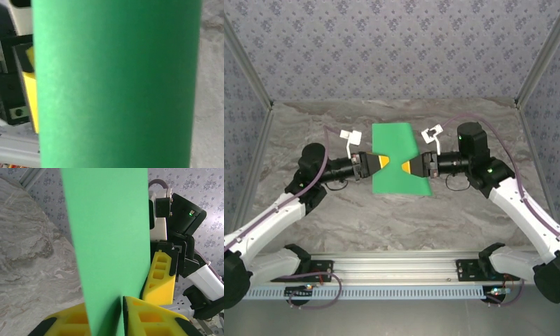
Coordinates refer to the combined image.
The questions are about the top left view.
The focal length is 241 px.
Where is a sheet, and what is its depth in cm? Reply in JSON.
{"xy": [115, 114], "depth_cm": 4.8}
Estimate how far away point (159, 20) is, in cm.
4.6
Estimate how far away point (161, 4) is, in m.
0.046
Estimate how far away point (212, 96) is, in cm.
46.6
